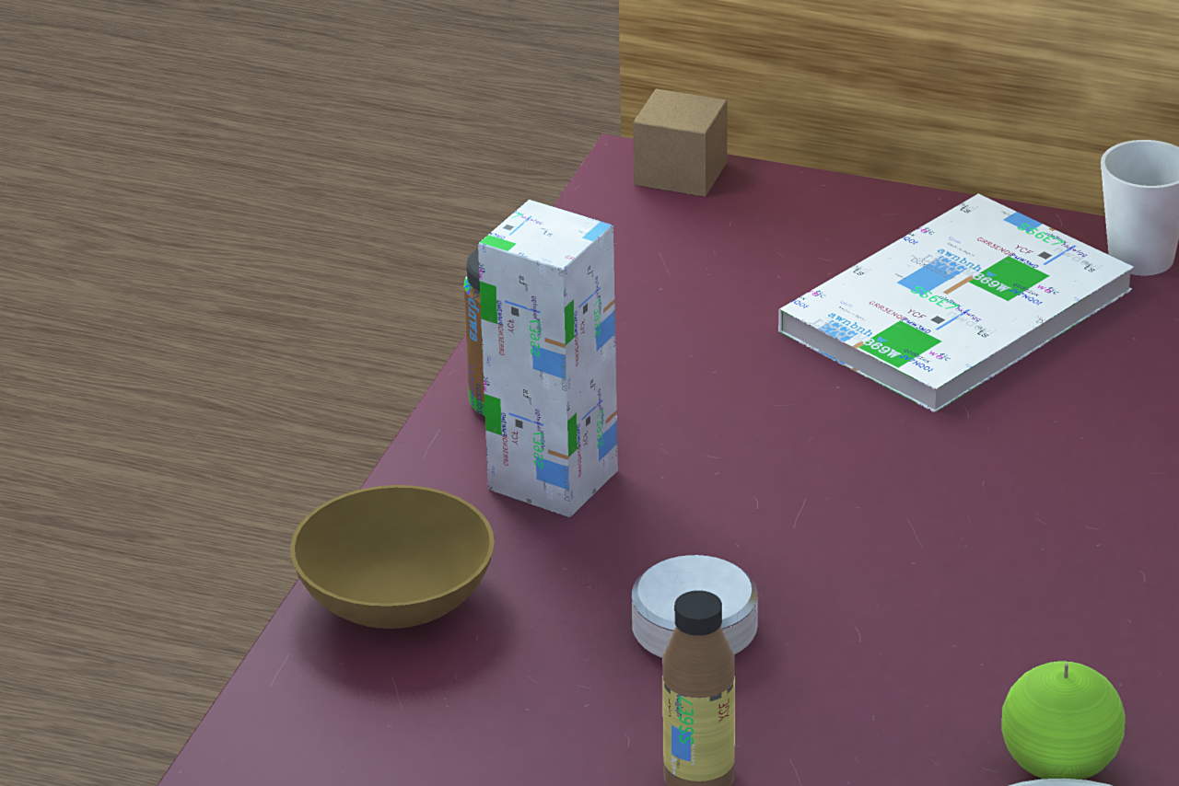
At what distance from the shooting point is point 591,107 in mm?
4712

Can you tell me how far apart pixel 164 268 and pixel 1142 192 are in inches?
64.96

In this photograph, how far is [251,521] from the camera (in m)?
4.04

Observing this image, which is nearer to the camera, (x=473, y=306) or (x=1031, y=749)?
(x=1031, y=749)

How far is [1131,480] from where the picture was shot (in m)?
2.88

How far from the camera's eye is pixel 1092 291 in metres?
3.04

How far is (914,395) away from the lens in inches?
116.70

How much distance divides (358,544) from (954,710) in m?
0.44

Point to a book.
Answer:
[955,302]

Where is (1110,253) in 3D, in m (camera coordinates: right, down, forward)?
(0.401, -0.107, 3.110)

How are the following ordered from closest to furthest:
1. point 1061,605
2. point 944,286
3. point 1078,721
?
point 1078,721, point 1061,605, point 944,286

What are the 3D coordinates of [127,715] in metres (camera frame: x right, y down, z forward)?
(-0.434, 0.303, 3.792)

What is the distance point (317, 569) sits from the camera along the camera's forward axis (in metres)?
2.78

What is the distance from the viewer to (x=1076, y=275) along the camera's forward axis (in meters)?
3.06

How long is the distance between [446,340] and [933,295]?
1.33m

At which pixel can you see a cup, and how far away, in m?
[1142,203], 3.054 m

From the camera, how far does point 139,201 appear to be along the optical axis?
14.955 feet

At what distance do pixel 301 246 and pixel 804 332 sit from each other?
152.8 cm

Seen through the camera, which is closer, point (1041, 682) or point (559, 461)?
point (1041, 682)
